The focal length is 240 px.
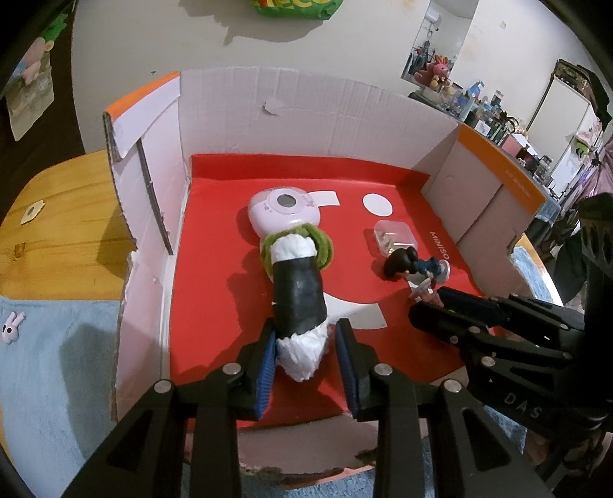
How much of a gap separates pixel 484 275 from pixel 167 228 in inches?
10.84

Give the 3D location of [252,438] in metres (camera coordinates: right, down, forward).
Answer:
(-0.028, 0.087, 0.093)

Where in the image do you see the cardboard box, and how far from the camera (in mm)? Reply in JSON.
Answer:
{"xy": [230, 126], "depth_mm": 160}

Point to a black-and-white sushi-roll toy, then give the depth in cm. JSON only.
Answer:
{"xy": [300, 295], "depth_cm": 10.8}

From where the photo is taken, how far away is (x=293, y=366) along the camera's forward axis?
100 millimetres

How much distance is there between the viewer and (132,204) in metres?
0.085

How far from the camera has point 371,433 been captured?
102mm

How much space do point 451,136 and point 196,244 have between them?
27.4 cm

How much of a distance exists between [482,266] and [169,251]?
27.6 centimetres

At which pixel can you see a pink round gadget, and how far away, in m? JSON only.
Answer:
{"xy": [284, 211], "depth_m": 0.156}

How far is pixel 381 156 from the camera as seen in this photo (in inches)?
8.50

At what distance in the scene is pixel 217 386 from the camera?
0.068m

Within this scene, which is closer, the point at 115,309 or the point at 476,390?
the point at 476,390

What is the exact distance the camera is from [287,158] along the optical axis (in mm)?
196

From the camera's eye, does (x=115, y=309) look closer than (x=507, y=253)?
Yes

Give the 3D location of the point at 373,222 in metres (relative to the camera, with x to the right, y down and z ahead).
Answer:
(0.061, -0.039, 0.206)

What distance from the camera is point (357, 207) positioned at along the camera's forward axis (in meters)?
0.214

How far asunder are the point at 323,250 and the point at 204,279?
0.078 m

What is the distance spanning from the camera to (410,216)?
22.3cm

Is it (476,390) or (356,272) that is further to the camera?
(356,272)
